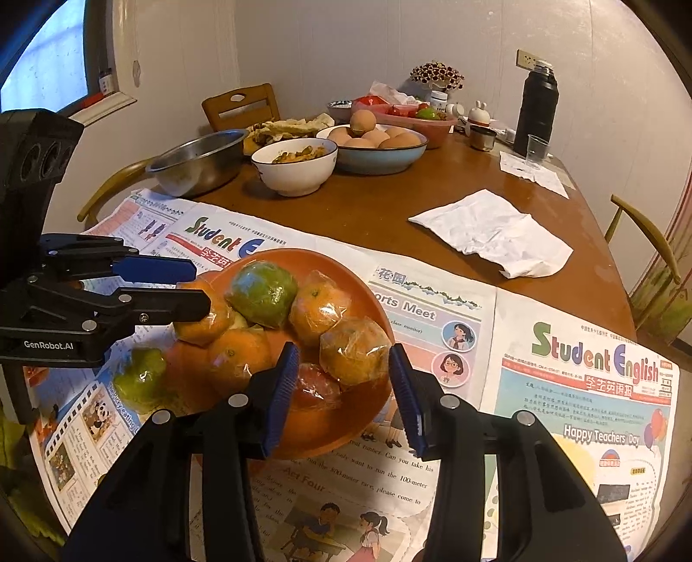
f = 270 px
**Please compare the surface at <344, 104> and the surface at <191, 205> and say which is nearer to the camera.**
The surface at <191, 205>

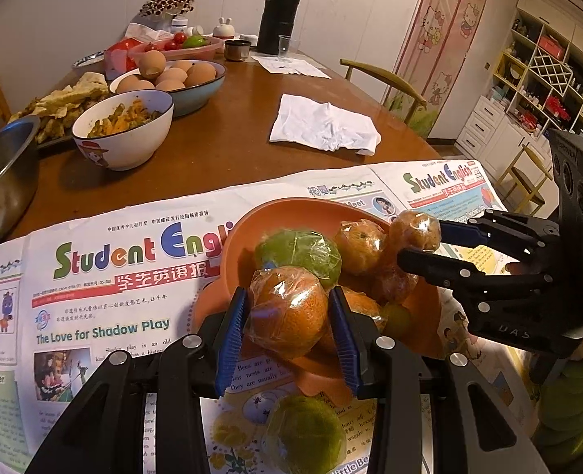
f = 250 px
**Please compare the surface at <175, 132> and the surface at <162, 163> and say which is nearer to the camera.**
The surface at <162, 163>

